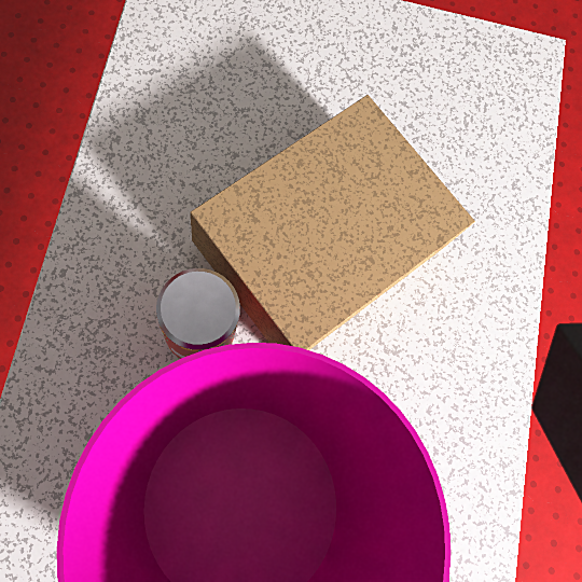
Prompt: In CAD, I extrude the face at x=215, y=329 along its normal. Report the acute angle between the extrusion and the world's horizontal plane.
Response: 90°.

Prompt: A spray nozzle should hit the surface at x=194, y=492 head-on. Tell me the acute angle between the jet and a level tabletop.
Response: 90°.

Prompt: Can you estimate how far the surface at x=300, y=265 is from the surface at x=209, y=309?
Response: 100mm.

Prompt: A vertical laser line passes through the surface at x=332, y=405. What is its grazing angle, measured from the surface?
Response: 8°.

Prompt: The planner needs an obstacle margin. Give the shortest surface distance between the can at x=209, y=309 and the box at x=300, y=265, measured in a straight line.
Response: 14mm.

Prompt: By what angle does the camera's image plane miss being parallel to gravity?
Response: 74°.

